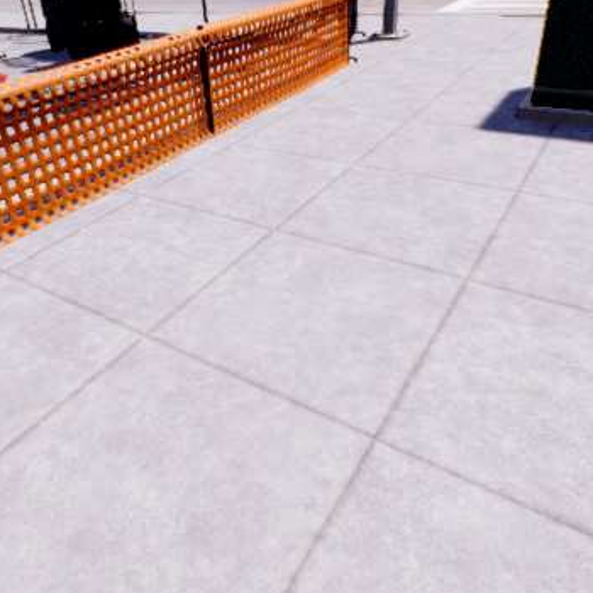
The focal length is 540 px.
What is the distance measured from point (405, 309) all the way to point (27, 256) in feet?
7.94

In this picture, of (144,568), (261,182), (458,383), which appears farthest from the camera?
(261,182)

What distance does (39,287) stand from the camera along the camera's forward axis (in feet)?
10.3

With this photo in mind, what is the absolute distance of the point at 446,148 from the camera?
15.4ft

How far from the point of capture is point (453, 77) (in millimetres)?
6590

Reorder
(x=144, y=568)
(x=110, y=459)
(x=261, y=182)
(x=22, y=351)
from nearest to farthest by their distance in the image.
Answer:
(x=144, y=568) → (x=110, y=459) → (x=22, y=351) → (x=261, y=182)

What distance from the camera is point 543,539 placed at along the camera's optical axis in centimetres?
193

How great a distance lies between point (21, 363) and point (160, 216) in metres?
1.59

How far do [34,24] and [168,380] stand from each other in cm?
1374

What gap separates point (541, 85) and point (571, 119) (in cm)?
41

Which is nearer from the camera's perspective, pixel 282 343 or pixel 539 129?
pixel 282 343

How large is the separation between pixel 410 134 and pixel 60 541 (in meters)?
4.32

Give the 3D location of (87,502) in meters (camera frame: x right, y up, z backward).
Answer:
(-0.77, -0.75, -2.01)

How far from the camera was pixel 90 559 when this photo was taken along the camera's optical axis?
6.06 ft

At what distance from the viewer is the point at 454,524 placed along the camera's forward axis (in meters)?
1.96

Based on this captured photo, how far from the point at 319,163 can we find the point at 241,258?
5.18 feet

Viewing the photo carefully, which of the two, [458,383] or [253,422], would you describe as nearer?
[253,422]

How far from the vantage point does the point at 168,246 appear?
11.4 ft

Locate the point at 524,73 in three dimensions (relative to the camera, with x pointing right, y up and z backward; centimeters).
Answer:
(270, 269, -655)

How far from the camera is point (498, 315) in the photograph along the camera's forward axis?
2847 millimetres

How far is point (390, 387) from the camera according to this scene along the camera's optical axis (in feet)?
8.09

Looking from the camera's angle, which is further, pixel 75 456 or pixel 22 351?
pixel 22 351

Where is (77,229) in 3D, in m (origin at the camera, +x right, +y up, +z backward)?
(-1.58, 0.48, -3.72)
